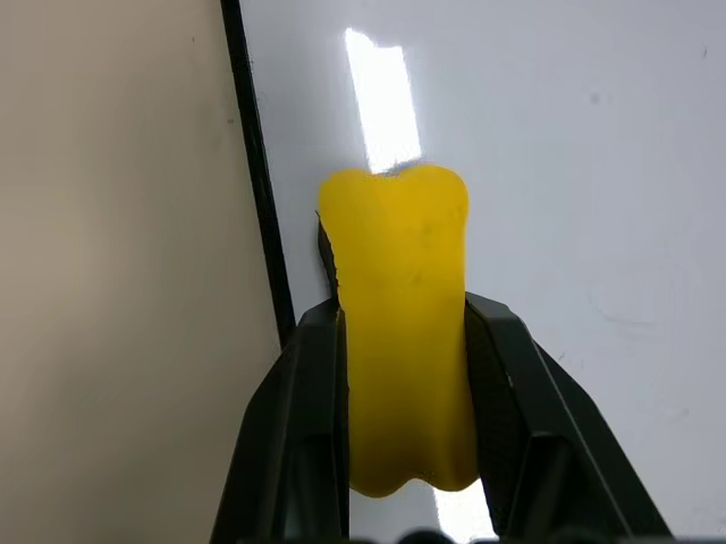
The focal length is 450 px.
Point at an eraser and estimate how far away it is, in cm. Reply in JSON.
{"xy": [401, 329], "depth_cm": 8.4}
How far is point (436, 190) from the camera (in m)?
0.090
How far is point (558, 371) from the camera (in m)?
0.071
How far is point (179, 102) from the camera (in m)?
0.098
